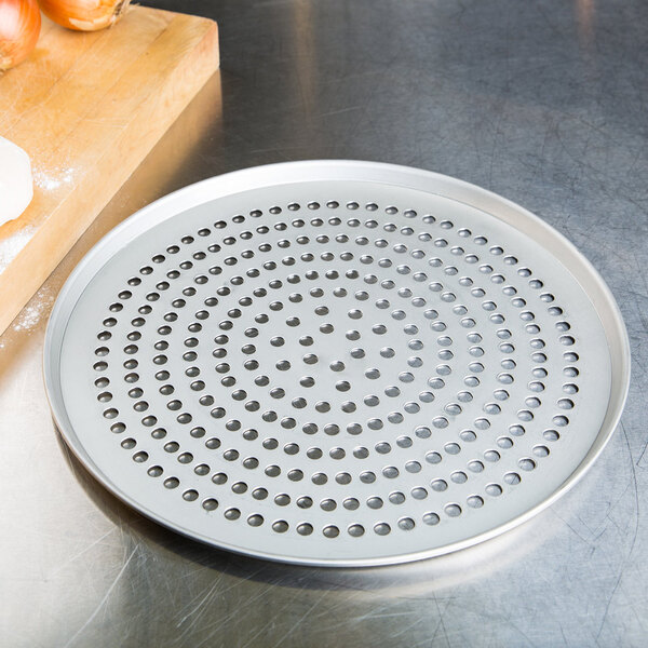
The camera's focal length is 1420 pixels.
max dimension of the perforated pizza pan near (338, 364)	38.0 centimetres
